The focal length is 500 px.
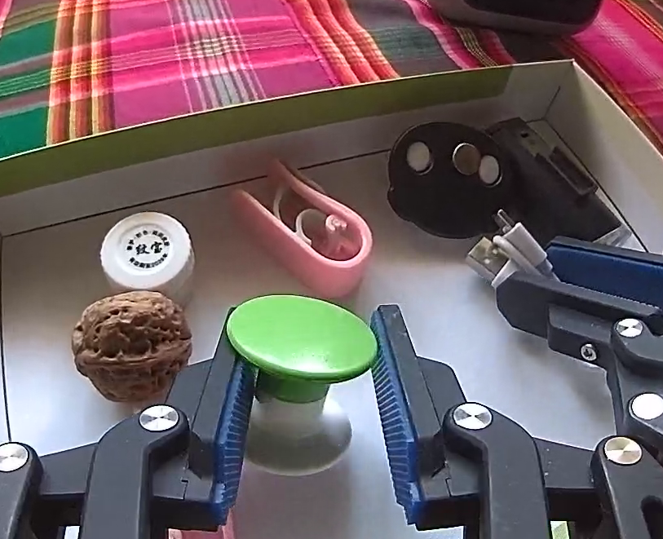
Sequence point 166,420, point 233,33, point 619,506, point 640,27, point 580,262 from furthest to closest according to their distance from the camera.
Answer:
1. point 640,27
2. point 233,33
3. point 580,262
4. point 166,420
5. point 619,506

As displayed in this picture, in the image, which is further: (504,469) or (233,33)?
(233,33)

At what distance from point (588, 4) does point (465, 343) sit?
0.707 ft

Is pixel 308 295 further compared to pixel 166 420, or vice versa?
pixel 308 295

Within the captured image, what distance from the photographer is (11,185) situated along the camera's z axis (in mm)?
134

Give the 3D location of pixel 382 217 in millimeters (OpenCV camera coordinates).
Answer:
(18, -18, 172)

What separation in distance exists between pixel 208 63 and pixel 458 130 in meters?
0.119

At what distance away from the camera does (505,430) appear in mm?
80

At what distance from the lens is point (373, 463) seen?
131 mm

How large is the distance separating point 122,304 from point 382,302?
0.255ft

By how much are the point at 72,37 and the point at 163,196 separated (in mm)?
127

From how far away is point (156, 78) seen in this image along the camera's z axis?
0.200 m

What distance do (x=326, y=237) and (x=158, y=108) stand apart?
0.316 feet

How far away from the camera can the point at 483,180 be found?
164 mm

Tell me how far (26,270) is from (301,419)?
0.338 ft

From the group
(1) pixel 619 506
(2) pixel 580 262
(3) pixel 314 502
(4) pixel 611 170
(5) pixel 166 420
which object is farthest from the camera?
(4) pixel 611 170

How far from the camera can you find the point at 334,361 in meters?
0.100

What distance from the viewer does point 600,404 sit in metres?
0.145

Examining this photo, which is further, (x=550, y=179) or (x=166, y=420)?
(x=550, y=179)

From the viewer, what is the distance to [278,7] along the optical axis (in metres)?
0.242

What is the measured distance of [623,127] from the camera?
0.565 feet

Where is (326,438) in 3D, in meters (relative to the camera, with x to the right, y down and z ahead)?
(-0.001, 0.041, 0.118)

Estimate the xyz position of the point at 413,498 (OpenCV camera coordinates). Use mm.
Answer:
(13, 36, 73)
